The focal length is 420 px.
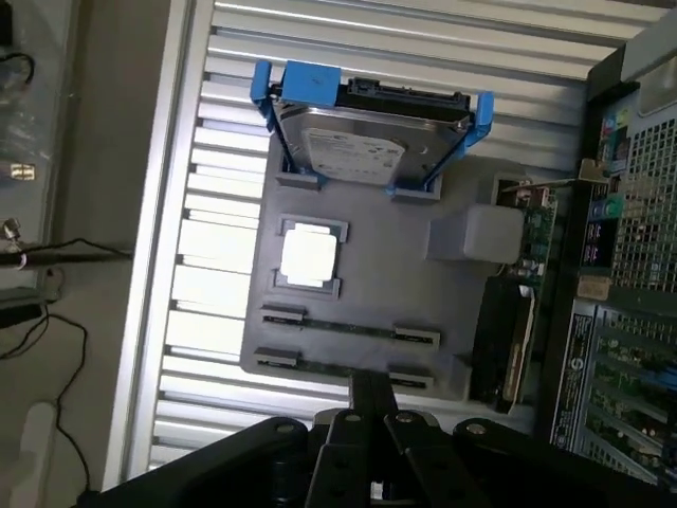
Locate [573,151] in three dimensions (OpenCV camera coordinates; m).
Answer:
(0.205, -0.093, 0.358)

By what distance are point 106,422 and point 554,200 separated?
1.405m

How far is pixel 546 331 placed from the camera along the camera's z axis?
0.351m

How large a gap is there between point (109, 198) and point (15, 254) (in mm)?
878

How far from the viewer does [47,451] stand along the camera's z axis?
1.254 meters

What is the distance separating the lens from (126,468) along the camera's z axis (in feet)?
1.195

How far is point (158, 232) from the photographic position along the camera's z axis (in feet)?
1.197

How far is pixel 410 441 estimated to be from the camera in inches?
3.70

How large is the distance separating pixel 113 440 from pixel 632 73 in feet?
1.645

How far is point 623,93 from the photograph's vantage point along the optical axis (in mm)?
312

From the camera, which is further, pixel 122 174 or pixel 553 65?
pixel 122 174

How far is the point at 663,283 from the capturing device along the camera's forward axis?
0.817 feet

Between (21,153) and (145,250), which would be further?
(21,153)

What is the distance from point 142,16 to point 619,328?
4.705 ft

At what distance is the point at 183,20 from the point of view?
1.175ft

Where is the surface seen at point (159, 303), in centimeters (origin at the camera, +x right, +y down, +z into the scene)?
(-15.6, 3.9, 36.2)

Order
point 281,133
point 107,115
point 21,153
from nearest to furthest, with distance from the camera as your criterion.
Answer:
point 281,133, point 21,153, point 107,115

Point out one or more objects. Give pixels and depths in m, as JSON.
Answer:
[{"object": "grey holder", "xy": [402, 279], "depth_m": 0.351}, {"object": "hard drive", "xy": [365, 148], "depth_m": 0.251}, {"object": "ram", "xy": [349, 331], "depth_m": 0.350}, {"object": "square silver processor", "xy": [309, 255], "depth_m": 0.338}, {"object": "green bracketed card", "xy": [507, 339], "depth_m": 0.284}]
